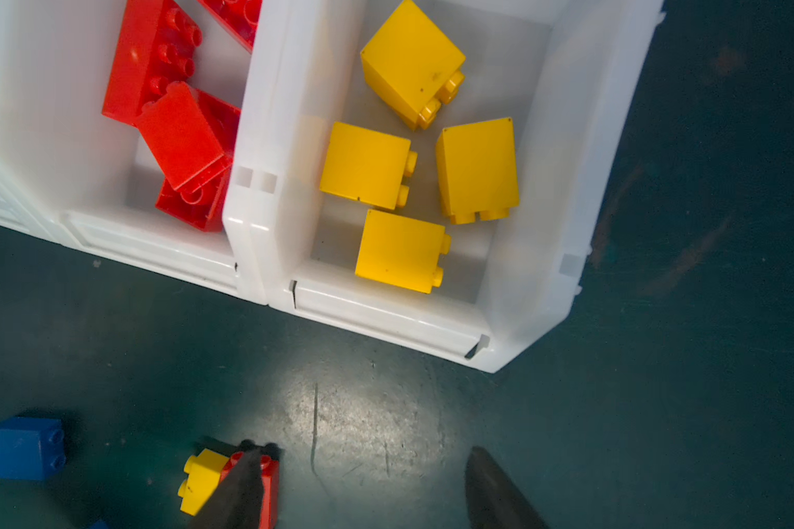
How far in the gripper's pointing direction does the small yellow studded plastic brick at (369, 159) lie beyond the fingertips in centimeters? No need to be exact. Use a full sentence.
Answer:
In the gripper's forward direction, the gap from the tips to the small yellow studded plastic brick at (369, 159) measures 11 centimetres.
Left/right offset of the small yellow studded plastic brick at (369, 159) with respect to the end effector in centimeters? No need to be exact. Use a full sentence.
Answer:
For the fingers to line up with the small yellow studded plastic brick at (369, 159), the hand should shift 1 centimetre to the right.
Does reaching the blue brick at (26, 440) mean moving the hand left or right? Use a full sentence.
Answer:
With respect to the fingers, the blue brick at (26, 440) is located on the left.
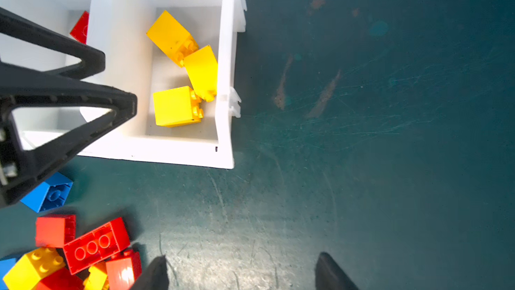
How far in the gripper's pointing direction does the blue lego at (49, 194) lie beyond the fingertips in centimeters? No need to be exact. Use a full sentence.
Answer:
In the gripper's forward direction, the gap from the tips to the blue lego at (49, 194) measures 15 centimetres.
Left/right offset of the yellow lego at (40, 262) with respect to the end effector in centimeters? No need to be exact. Use a full sentence.
Answer:
For the fingers to line up with the yellow lego at (40, 262), the hand should shift 22 centimetres to the left.
Does reaching the yellow brick at (175, 103) mean moving the hand left or right? Use a full sentence.
Answer:
With respect to the fingers, the yellow brick at (175, 103) is located on the left.
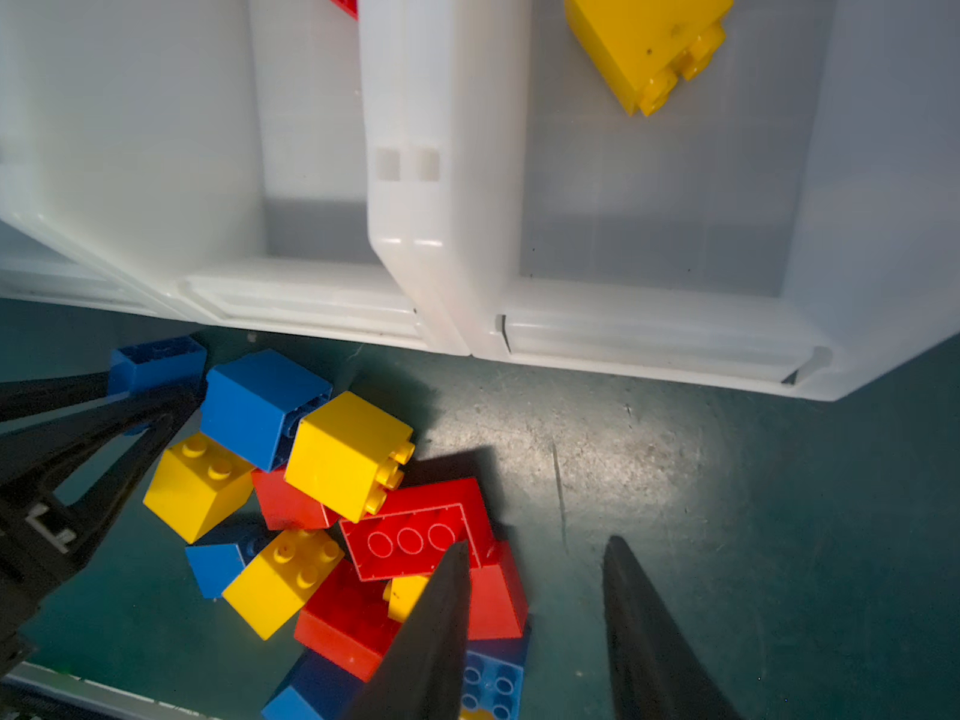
How far in the gripper's pointing direction does the yellow brick at (351, 443) lie beyond the fingertips in centimeters? No need to be exact. Use a full sentence.
Answer:
In the gripper's forward direction, the gap from the tips to the yellow brick at (351, 443) measures 7 centimetres.
Left/right offset of the blue lego at (263, 391) with respect to the end effector in centimeters? No need to be exact. Use a full sentence.
Answer:
For the fingers to line up with the blue lego at (263, 391), the hand should shift 11 centimetres to the left.
Does reaching the yellow brick at (351, 443) mean moving the hand left or right? Use a full sentence.
Answer:
With respect to the fingers, the yellow brick at (351, 443) is located on the left.
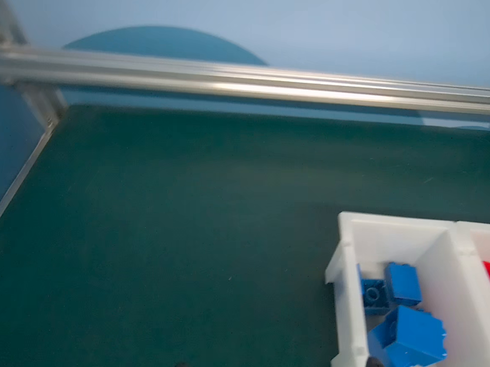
How far in the gripper's pointing direction does the blue lego at (400, 273) lie beyond the fingertips in centimeters? No need to be exact. Use a full sentence.
Answer:
In the gripper's forward direction, the gap from the tips to the blue lego at (400, 273) measures 18 centimetres.
Left/right offset of the blue lego at (400, 273) with respect to the end effector in centimeters? No need to be exact. Use a full sentence.
Answer:
For the fingers to line up with the blue lego at (400, 273), the hand should shift 14 centimetres to the right.
